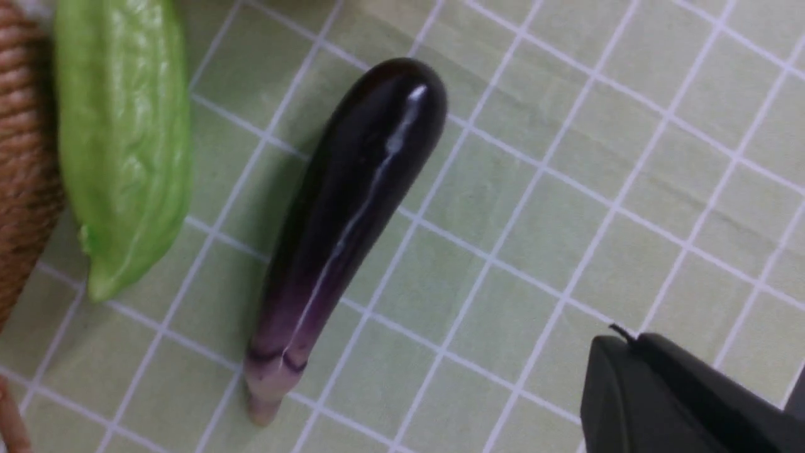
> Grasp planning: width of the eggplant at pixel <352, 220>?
1.4 inches.
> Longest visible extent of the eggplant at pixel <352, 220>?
5.7 inches.
